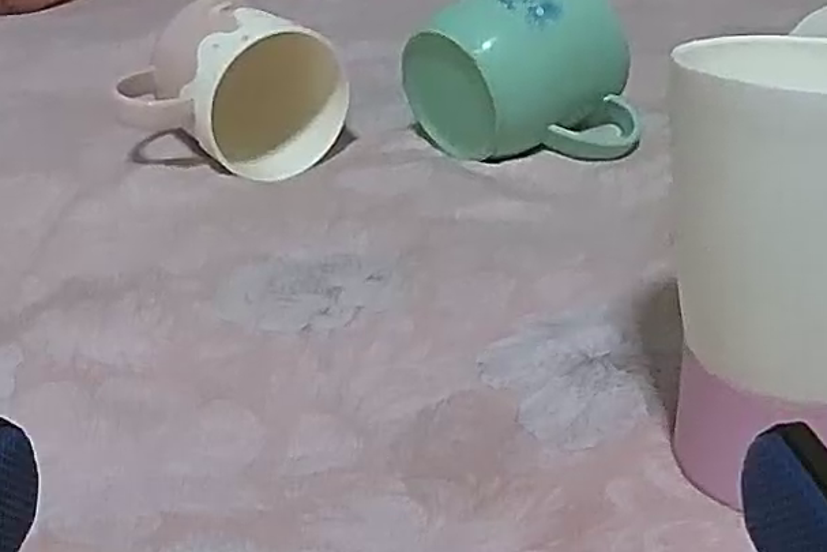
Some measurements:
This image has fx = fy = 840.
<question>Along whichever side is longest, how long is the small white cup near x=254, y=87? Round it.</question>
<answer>Roughly 11 cm.</answer>
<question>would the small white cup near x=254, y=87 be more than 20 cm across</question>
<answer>Nope</answer>
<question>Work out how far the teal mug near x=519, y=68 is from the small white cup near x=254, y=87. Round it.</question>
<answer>Estimated: 13 cm.</answer>
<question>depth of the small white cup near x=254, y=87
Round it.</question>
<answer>Estimated at 42 cm.</answer>
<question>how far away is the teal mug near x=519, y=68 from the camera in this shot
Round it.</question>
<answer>39 cm.</answer>
